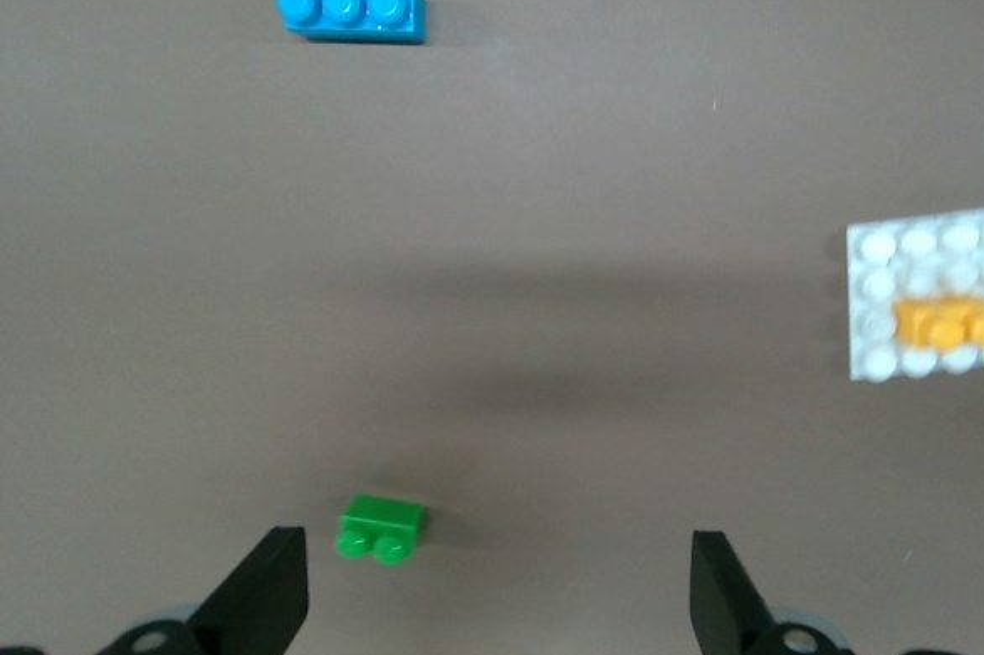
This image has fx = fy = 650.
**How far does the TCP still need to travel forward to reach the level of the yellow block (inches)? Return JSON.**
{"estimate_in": 12.6}

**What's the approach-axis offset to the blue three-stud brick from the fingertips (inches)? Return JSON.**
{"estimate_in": 12.4}

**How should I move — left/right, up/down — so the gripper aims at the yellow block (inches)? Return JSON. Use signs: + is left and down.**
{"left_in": -12.1, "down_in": -0.6}

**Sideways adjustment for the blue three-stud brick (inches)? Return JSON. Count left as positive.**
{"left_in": 5.7}

